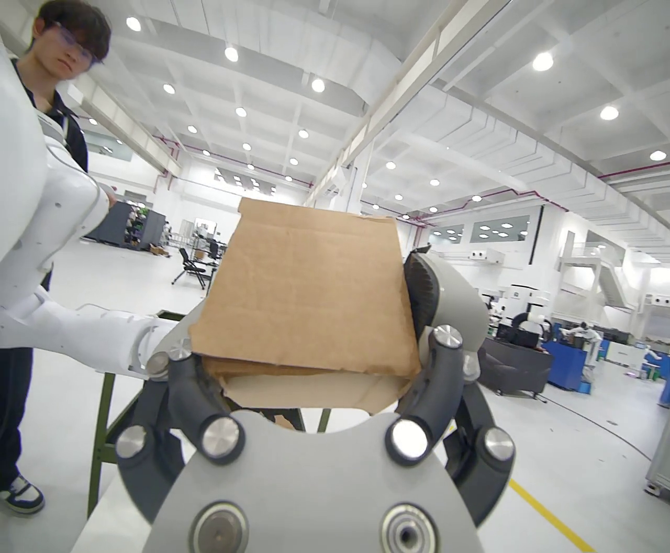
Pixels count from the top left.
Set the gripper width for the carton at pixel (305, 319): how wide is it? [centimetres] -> Around 8 cm across.
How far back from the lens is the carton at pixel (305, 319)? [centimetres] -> 9 cm, roughly.
